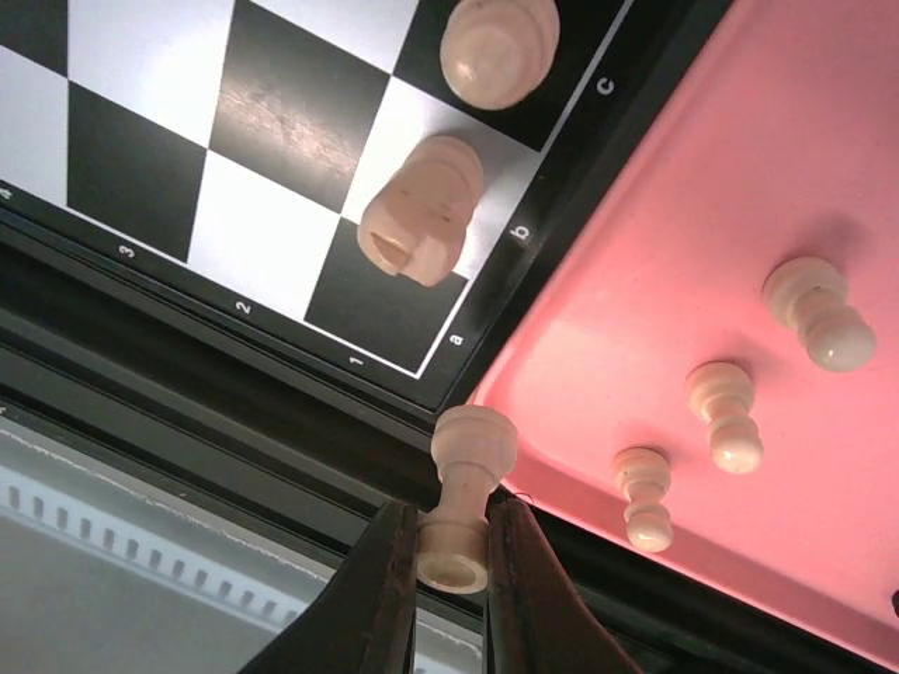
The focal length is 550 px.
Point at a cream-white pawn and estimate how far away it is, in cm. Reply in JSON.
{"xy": [475, 441], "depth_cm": 10.4}
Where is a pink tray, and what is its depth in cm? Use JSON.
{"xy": [766, 164], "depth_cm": 11.2}
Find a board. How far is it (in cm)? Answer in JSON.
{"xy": [211, 143], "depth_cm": 11.7}
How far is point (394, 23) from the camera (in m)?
0.098
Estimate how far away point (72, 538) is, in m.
0.249
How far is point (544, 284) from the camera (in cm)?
12.3
